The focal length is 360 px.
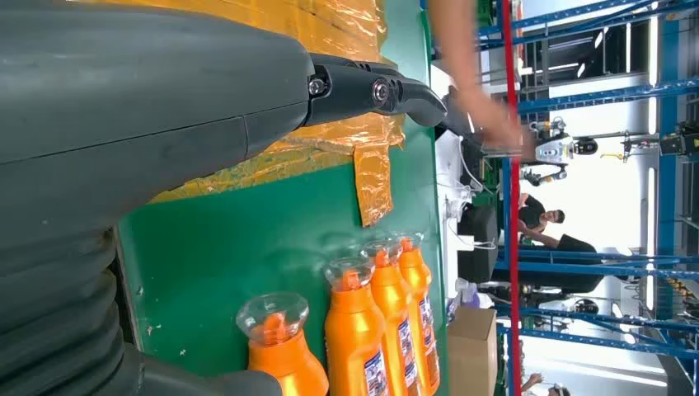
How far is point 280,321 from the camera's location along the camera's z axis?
12.46 inches

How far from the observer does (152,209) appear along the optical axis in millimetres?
260

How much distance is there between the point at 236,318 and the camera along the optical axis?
32.1cm
